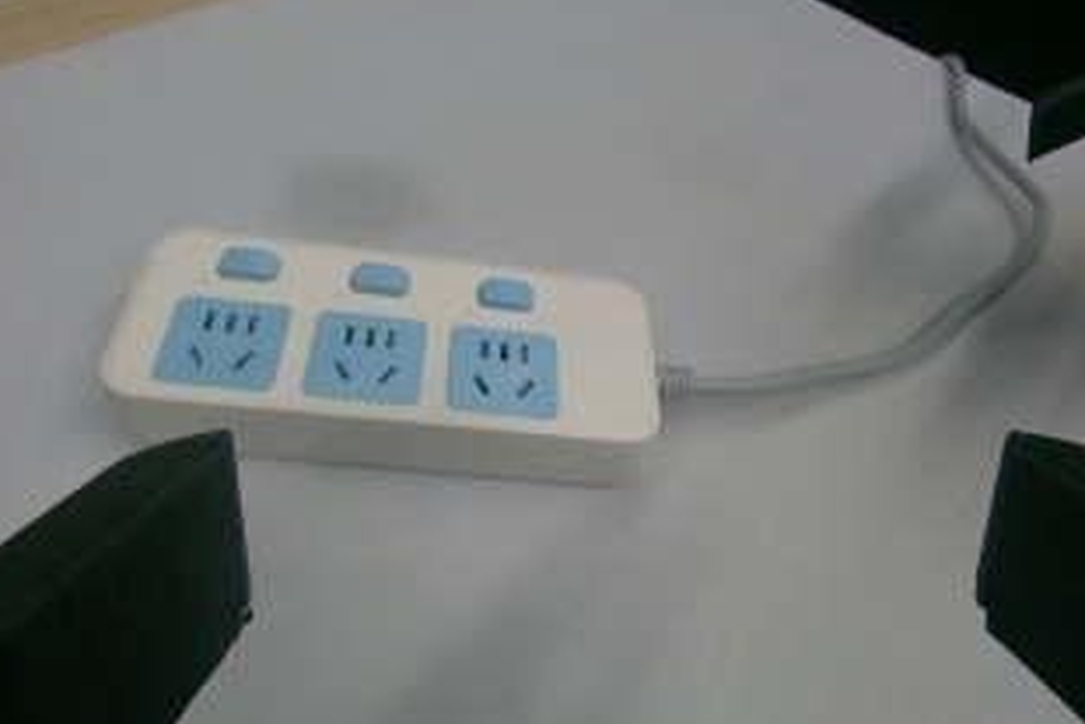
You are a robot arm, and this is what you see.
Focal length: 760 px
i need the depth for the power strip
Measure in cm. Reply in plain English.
The depth is 23.4 cm.

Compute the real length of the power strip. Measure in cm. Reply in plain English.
I'd guess 16.5 cm.

